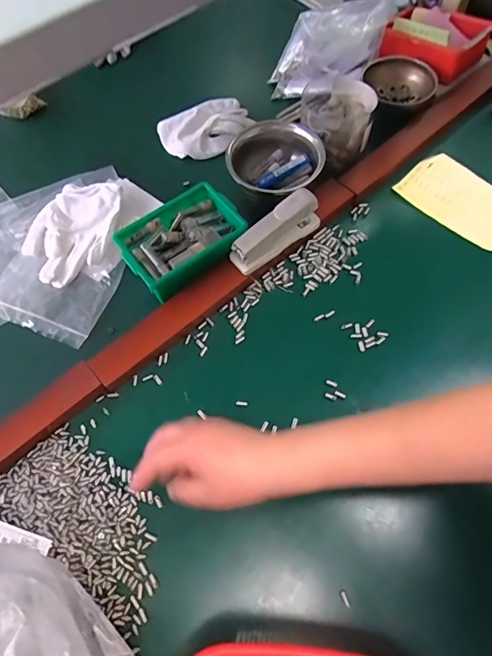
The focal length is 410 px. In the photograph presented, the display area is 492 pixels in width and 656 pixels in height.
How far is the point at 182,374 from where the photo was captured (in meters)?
0.484

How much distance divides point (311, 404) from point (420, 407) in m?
0.158

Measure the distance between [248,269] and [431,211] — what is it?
279 millimetres

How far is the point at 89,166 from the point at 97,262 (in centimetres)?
46.0

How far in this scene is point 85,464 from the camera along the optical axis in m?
0.442

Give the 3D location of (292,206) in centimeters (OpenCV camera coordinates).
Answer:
(5.5, -14.4, 49.3)

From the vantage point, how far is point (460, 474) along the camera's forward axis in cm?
30.4

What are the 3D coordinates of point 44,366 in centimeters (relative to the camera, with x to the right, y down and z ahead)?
(-33.9, 6.5, 69.6)

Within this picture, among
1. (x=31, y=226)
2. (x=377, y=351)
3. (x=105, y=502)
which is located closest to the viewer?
(x=105, y=502)

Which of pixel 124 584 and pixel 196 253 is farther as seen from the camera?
pixel 196 253

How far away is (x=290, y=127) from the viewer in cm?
56.2

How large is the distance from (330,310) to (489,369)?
0.190m

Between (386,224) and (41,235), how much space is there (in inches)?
18.44

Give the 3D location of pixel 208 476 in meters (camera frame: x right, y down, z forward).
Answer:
(-0.030, 0.118, 0.328)

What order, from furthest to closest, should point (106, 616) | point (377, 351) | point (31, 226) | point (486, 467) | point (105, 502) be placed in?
point (31, 226)
point (377, 351)
point (105, 502)
point (106, 616)
point (486, 467)

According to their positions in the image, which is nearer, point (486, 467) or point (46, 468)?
point (486, 467)

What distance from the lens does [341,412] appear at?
45.6 centimetres

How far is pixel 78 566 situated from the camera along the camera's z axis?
0.396 meters

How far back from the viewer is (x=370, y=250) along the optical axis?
54.2cm

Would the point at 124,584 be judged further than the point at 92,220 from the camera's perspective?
No

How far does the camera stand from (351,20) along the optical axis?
0.626 metres

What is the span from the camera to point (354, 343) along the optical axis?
0.491 meters

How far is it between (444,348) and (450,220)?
201mm
